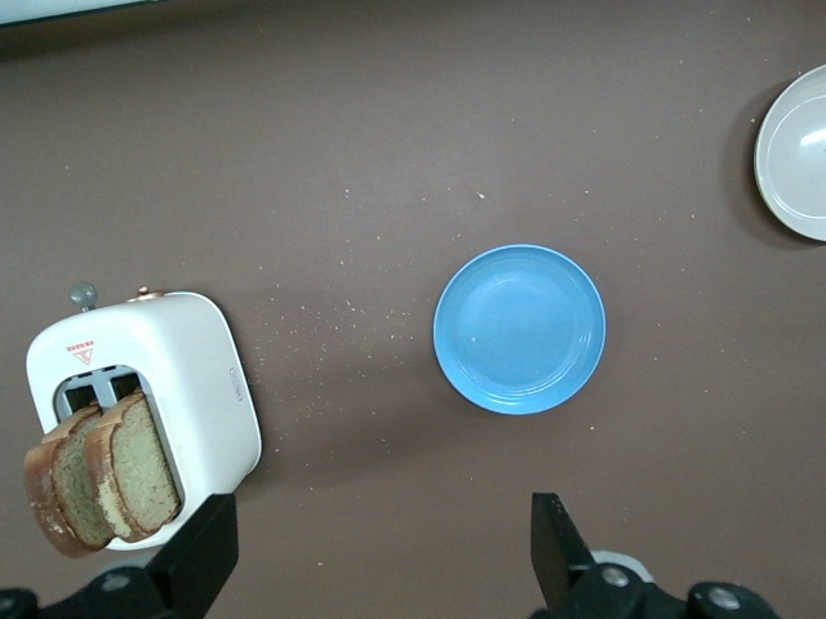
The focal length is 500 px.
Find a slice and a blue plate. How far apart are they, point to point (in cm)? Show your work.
Slice: pixel (136, 495), depth ≈ 38.9 cm
Blue plate: pixel (520, 312), depth ≈ 58.8 cm
Offset in the image plane ≈ 37.1 cm
Depth offset = 58.8 - 38.9 = 19.9 cm
Total distance = √(offset in the image plane² + depth offset²) = √(37.1² + 19.9²) = 42.1 cm
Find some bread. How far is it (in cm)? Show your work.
Location: (70, 519)
Opposite edges: (60, 423), (73, 556)
Size in the image = √((73 - 60)² + (556 - 423)²) = 134 px
Real size ≈ 10.4 cm
Depth = focal length × real size / size in the image = 500 × 10.4 / 134 = 38.8 cm
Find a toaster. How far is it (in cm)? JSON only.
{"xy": [159, 342], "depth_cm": 43.7}
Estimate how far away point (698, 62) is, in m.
0.56
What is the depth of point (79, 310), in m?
0.58
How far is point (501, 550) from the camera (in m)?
0.63
